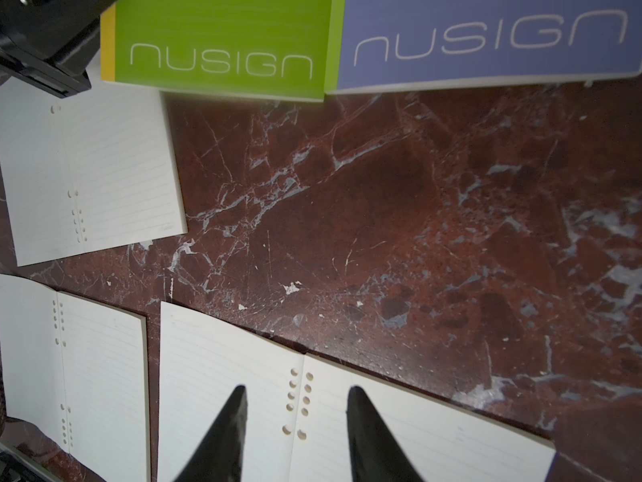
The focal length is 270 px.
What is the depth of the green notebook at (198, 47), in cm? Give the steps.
Real size ≈ 14.7 cm
Opposite edges: (101, 46), (328, 50)
Size in pixels = √((328 − 101)² + (50 − 46)²) = 227 px
Distance = focal length × real size / size in pixels = 270 × 14.7 / 227 = 17.5 cm
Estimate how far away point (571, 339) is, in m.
0.144
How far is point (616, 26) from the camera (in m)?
0.119
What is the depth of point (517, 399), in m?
0.157
